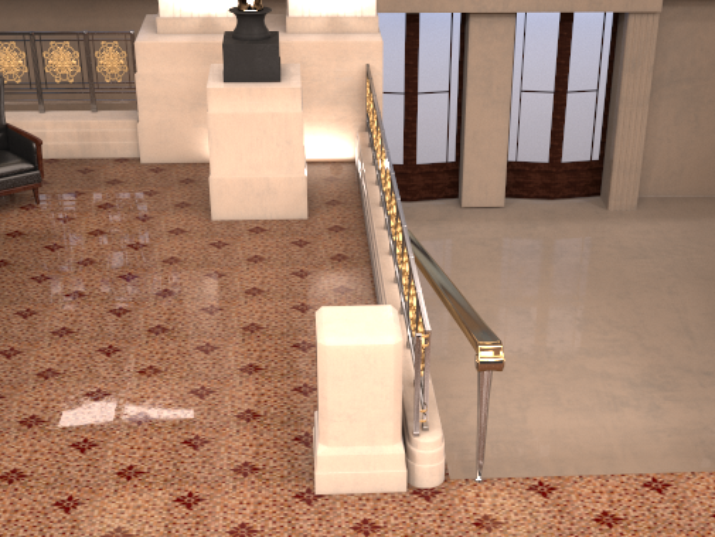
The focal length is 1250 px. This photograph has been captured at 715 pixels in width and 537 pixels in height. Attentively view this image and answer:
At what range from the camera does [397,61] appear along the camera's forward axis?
17571 millimetres

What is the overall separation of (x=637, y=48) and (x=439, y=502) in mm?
12529

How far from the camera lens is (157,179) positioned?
10128 mm

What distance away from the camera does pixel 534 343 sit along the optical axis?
14.2m

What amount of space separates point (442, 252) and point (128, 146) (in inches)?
268

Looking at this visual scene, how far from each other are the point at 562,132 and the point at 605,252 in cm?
223

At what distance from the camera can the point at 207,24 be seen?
10368mm

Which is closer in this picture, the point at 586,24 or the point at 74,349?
the point at 74,349

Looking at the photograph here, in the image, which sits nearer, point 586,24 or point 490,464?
point 490,464

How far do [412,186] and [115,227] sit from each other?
31.0ft

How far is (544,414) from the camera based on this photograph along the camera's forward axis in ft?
41.5

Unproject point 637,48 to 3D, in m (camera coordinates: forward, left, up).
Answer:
(17.23, -3.77, 2.91)

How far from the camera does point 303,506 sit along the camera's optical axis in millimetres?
5826

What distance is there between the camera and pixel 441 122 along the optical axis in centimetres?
1797

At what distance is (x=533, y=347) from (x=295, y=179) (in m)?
5.64

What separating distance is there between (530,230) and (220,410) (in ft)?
36.8

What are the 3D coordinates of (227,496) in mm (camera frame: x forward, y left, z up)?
(5907, 626, -1087)

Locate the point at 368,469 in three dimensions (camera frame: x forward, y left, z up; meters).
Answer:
(5.89, -0.05, -0.96)

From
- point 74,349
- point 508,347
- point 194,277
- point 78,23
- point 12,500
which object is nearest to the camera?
point 12,500

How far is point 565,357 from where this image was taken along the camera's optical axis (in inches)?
544

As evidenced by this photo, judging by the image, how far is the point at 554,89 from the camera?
1780 centimetres

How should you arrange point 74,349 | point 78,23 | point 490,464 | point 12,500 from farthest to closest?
point 78,23
point 490,464
point 74,349
point 12,500

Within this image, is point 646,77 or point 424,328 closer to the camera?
point 424,328
